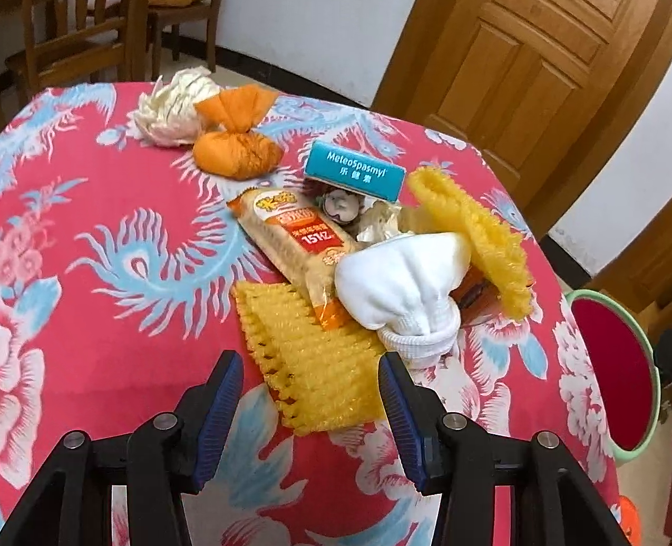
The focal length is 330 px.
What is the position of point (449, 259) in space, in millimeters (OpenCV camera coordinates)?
(48, -6, 133)

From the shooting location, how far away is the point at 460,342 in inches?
7.65

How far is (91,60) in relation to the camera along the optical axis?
609 millimetres

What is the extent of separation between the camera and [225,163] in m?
0.202

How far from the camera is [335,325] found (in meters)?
0.144

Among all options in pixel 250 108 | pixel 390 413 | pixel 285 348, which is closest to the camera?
pixel 390 413

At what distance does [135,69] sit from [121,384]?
136.5cm

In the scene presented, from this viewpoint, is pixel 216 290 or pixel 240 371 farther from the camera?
pixel 216 290

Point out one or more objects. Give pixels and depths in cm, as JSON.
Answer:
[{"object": "white sock", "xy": [406, 283], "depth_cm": 13.1}, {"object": "cream wad", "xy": [174, 109], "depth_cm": 18.7}, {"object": "orange tied bag", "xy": [240, 146], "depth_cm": 20.5}, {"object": "snack packet", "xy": [300, 241], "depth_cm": 16.5}, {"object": "flowered worktop", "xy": [58, 241], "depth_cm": 14.2}, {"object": "teal box", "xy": [356, 171], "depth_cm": 15.5}]

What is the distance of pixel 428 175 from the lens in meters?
0.159

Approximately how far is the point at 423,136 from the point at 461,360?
28.1 centimetres

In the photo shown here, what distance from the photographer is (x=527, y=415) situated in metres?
0.177

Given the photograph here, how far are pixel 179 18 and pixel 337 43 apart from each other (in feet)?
2.472

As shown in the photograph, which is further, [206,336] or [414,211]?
[414,211]

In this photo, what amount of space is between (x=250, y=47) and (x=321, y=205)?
1732mm

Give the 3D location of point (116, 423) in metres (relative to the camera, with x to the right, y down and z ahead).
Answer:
(-0.094, 0.066, 0.107)

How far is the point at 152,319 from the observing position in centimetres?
14.1

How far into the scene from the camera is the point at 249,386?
0.140 metres
